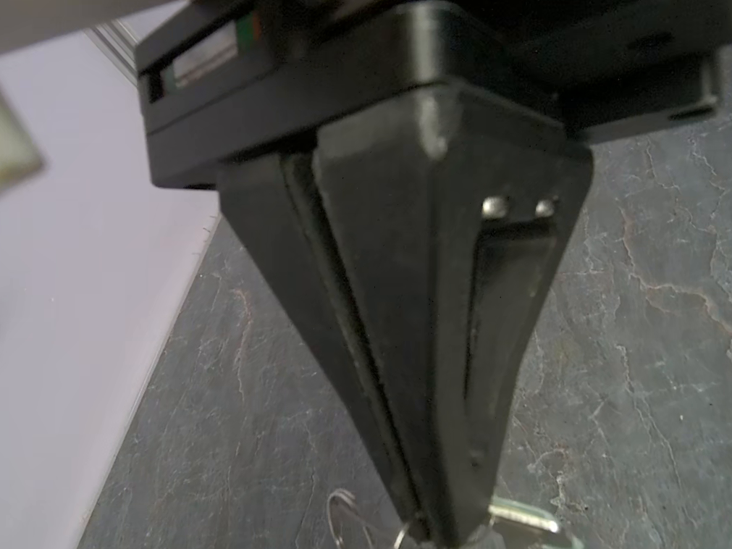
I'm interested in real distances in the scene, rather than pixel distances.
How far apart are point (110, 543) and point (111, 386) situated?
19.2cm

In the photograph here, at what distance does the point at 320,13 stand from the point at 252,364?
498mm

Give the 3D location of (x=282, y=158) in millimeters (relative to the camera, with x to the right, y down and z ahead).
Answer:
(-13, -17, 80)

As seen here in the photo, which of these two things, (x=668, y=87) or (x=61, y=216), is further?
(x=61, y=216)

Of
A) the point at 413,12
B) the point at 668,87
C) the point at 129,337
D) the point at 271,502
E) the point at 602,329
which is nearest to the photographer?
the point at 413,12

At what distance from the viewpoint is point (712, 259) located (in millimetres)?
345

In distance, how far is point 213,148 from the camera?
0.087 m

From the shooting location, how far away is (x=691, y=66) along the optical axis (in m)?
0.085

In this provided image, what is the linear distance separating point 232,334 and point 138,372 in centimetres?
17.1

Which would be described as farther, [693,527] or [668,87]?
[693,527]

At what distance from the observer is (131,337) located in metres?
0.662

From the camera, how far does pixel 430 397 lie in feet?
0.262

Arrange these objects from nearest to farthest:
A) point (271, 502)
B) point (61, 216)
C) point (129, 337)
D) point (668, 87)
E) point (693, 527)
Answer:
1. point (668, 87)
2. point (693, 527)
3. point (271, 502)
4. point (61, 216)
5. point (129, 337)

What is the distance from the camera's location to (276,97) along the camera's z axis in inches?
3.03

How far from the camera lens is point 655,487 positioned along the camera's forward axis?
0.284 meters

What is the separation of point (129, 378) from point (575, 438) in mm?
562

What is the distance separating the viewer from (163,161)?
0.098m

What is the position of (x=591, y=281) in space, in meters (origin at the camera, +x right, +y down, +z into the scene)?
(0.177, 0.006, 0.384)

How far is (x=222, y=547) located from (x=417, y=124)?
452mm

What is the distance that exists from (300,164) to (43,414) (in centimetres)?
61.8

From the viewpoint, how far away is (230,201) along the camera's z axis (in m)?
0.088

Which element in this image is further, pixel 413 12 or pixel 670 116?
pixel 670 116

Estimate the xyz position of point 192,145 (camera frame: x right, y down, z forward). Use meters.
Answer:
(-0.032, -0.022, 0.091)
